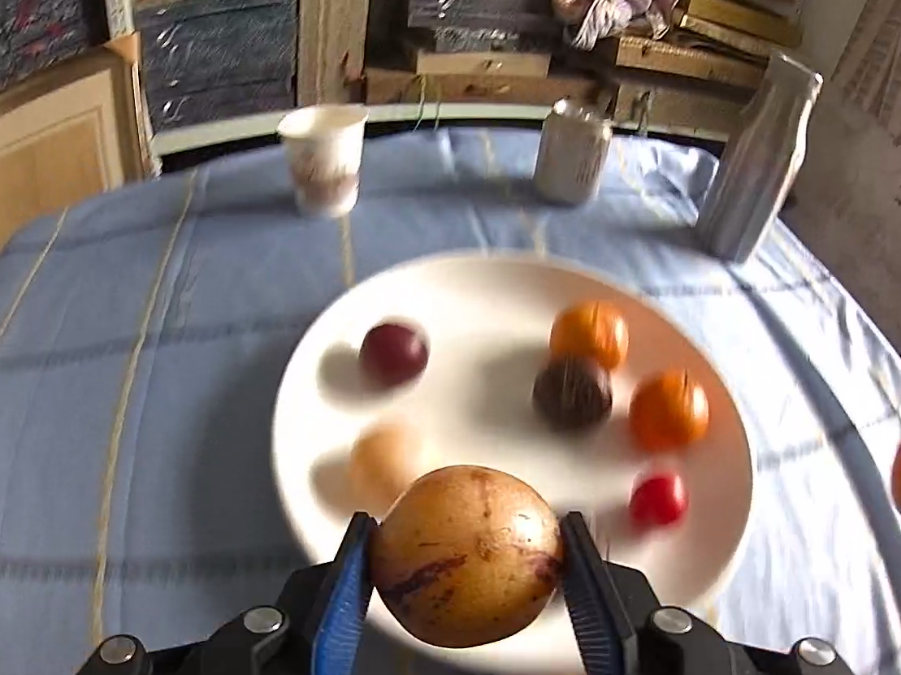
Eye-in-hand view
If someone assumed the paper cup was exactly as large as the red tomato located at (660, 499), would they underestimate or overestimate the size of the paper cup?

underestimate

If you cut out the paper cup and the tall grey bottle located at (764, 155) and pasted them in a row reversing their left-to-right order, which would be leftmost, the tall grey bottle located at (764, 155) or the paper cup?

the tall grey bottle

If claim one is that the red tomato located at (660, 499) is narrower than the paper cup and claim two is that the red tomato located at (660, 499) is wider than the paper cup, which is mistaken, claim one or claim two?

claim two

If fog creeps into the image from the bottom edge, which of the red tomato located at (660, 499) or the tall grey bottle located at (764, 155) is swallowed first?

the red tomato

Suppose a radar at the camera lens pinged once. Would the echo off the red tomato located at (660, 499) arrive after the echo off the tan round fruit located at (465, 558)?

yes

If this image were mirrored left-to-right, would the tan round fruit located at (465, 558) then be to the right or left of the tall grey bottle located at (764, 155)?

right

